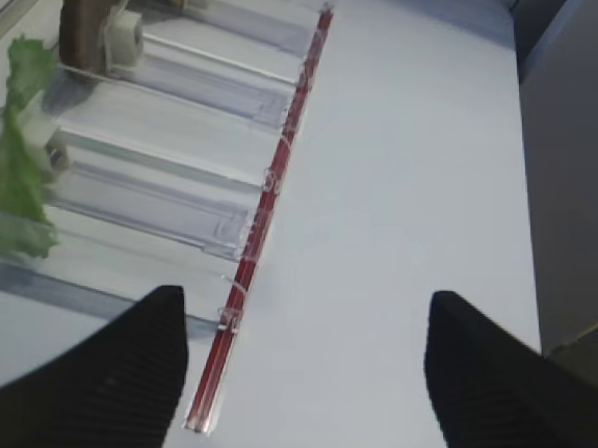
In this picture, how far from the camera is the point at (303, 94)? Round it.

42 centimeters

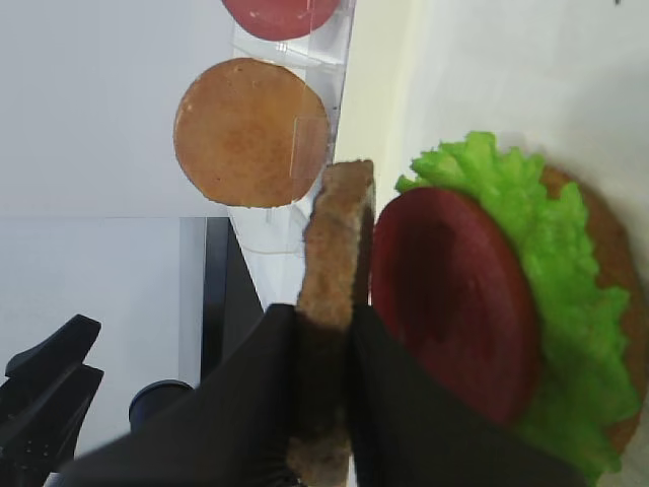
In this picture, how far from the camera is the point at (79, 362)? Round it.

39 centimeters

